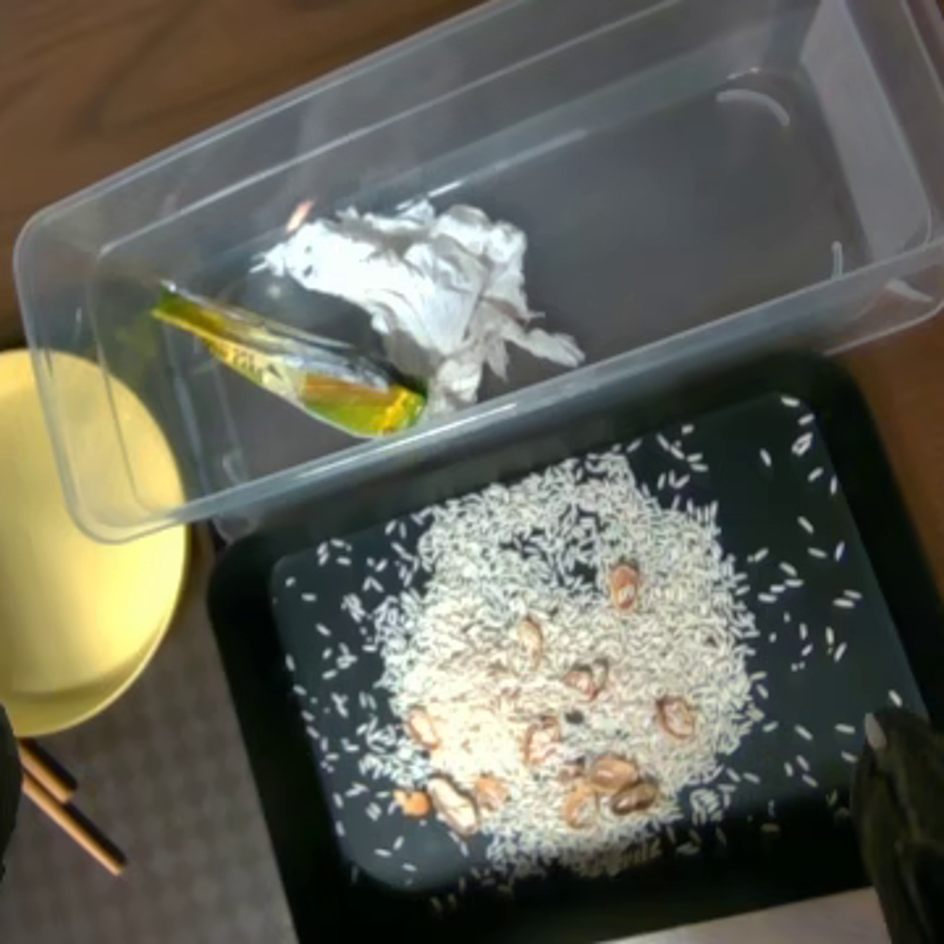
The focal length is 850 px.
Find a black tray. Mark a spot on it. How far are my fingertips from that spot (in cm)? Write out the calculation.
Where the fingertips would meet: pixel (423, 781), depth ≈ 9.5 cm
Black tray: pixel (738, 415), depth ≈ 34.7 cm
Ahead = object depth - fingertip depth = 34.7 - 9.5 = 25.2 cm
Right of the fingertips ≈ 12.8 cm
Down from the fingertips ≈ -5.6 cm
Total distance = √(ahead² + right² + down²) = √(25.2² + 12.8² + (-5.6)²) = 28.8 cm
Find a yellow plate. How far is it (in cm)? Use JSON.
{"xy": [22, 607], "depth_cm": 42.7}
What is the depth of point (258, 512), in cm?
38.7
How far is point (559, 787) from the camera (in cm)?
35.3
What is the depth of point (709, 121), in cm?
36.0
